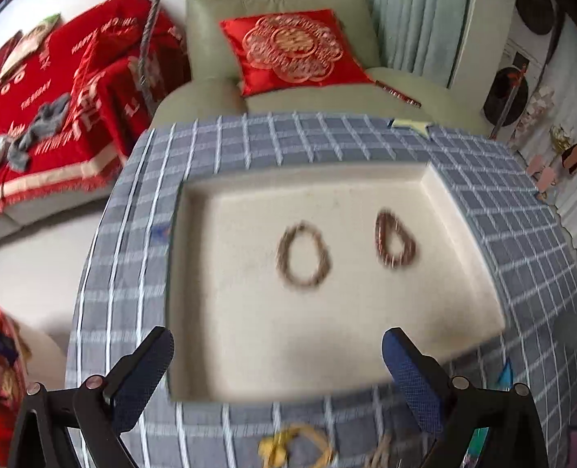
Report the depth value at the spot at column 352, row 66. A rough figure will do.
The camera depth at the spot at column 352, row 66 is 68 centimeters.

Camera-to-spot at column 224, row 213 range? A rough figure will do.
The photo places the spot at column 224, row 213 at a depth of 26 centimeters.

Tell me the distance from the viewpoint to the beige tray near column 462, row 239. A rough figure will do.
From the look of it, the beige tray near column 462, row 239 is 23 centimeters from the camera.

